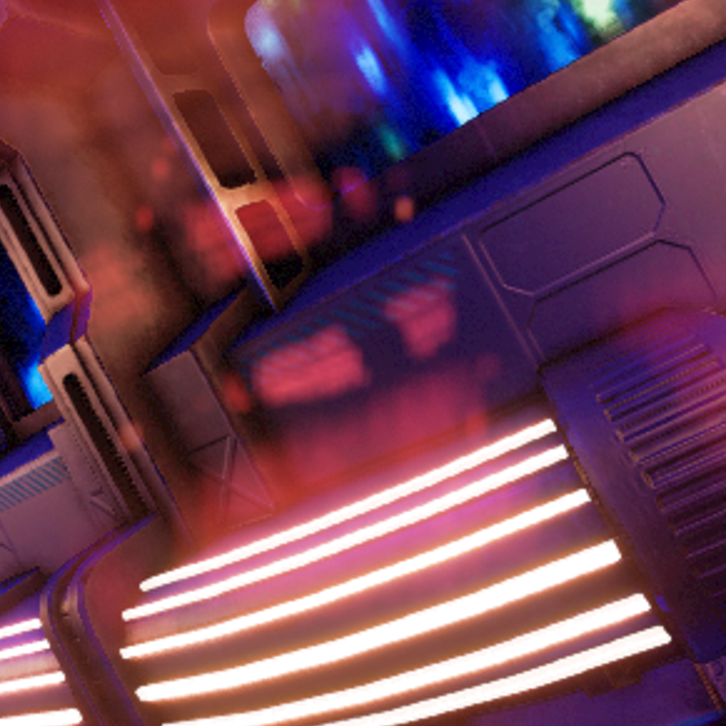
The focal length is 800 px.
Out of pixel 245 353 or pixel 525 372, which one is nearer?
pixel 525 372

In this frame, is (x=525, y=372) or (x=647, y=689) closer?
(x=525, y=372)

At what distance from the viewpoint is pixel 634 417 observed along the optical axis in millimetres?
2171

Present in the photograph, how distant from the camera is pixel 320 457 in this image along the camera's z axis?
126 inches

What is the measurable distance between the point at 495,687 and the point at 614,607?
0.46m

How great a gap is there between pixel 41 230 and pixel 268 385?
3.98ft

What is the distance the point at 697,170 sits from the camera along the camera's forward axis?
2676 millimetres

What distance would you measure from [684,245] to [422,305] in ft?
2.86

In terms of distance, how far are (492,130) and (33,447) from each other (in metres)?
3.12

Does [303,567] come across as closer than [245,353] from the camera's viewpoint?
Yes

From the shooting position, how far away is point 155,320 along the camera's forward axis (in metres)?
3.53

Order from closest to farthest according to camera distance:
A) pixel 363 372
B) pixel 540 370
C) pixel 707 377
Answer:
pixel 707 377 < pixel 540 370 < pixel 363 372

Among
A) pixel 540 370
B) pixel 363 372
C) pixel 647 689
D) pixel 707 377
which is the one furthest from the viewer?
pixel 647 689

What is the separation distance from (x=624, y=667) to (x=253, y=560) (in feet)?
4.82

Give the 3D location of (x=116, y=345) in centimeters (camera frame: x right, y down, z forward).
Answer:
(-105, -8, 329)

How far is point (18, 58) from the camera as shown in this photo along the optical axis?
3.25 meters

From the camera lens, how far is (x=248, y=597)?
2661mm

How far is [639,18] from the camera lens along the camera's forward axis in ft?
10.9

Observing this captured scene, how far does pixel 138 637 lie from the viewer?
2952 millimetres

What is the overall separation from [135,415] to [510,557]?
5.47 feet

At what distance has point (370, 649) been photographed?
249 centimetres

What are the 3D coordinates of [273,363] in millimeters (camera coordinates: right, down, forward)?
(-369, -11, 3149)

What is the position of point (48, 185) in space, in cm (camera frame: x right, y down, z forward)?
(-137, -78, 330)
